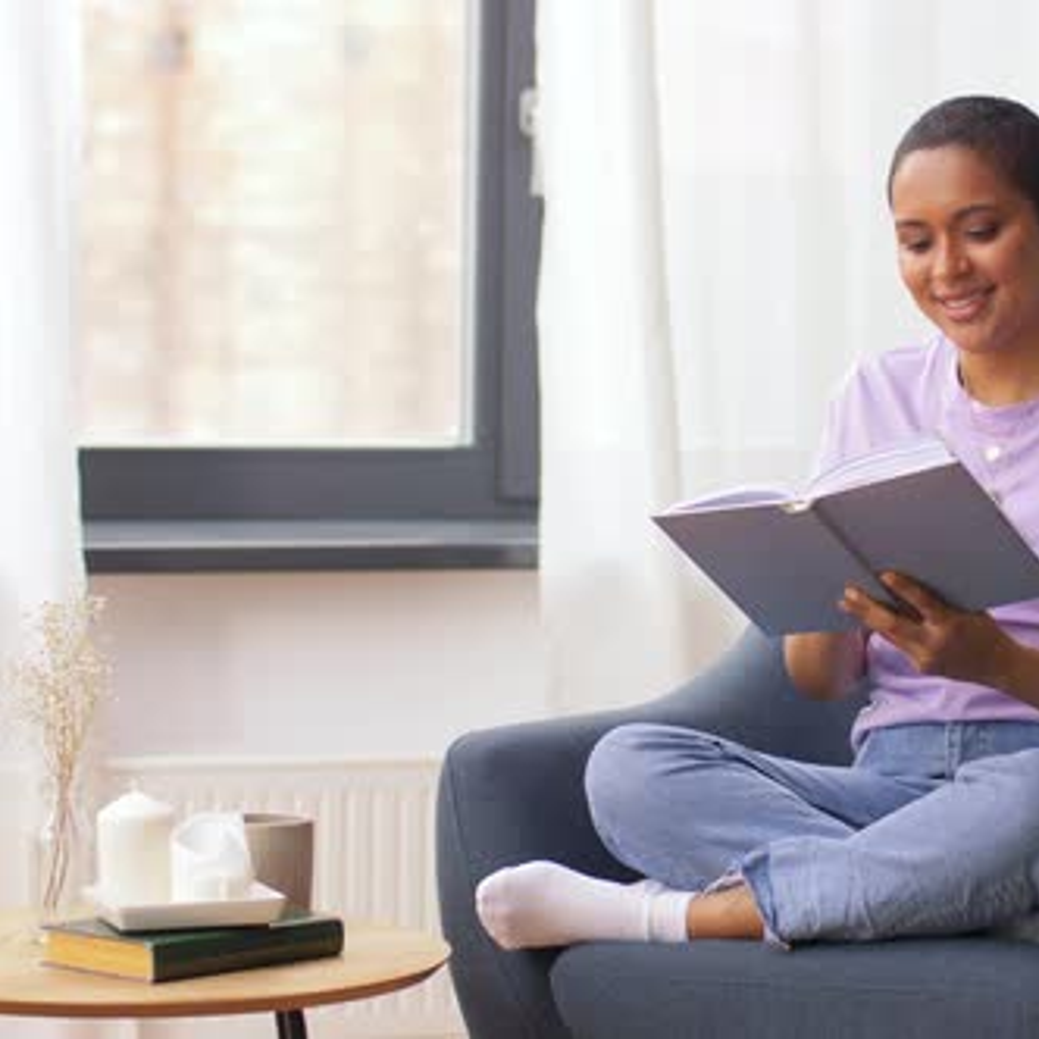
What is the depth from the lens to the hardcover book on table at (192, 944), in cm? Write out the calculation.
Edges: (41, 951), (343, 947)
Real size parallel to the image plane: about 23.5 cm
Size in pixels = sqrt((343 - 41)^2 + (951 - 947)^2) = 302 px
Focal length: about 2710 px
Distance = focal length * real size / size in pixels = 2710 * 23.5 / 302 = 210.9 cm
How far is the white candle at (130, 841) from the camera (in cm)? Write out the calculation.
Edges: (135, 790), (135, 905)
Real size parallel to the image plane: about 9.4 cm
Size in pixels = 905 - 790 = 115 px
Distance = focal length * real size / size in pixels = 2710 * 9.4 / 115 = 221.5 cm
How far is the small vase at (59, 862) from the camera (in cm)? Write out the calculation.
Edges: (56, 790), (56, 919)
Real size parallel to the image plane: about 11.1 cm
Size in pixels = 919 - 790 = 129 px
Distance = focal length * real size / size in pixels = 2710 * 11.1 / 129 = 233.2 cm
